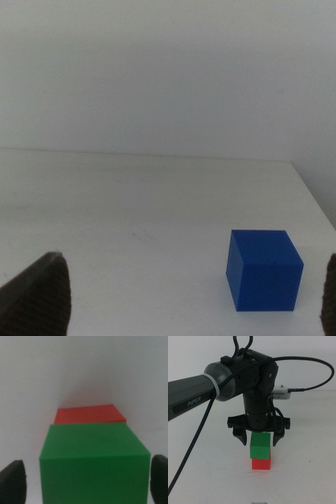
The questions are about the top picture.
| sensor-to-blue cube @ [263, 269] distance | 33.4 centimeters |
| lateral correction for the blue cube @ [263, 269] | Right |
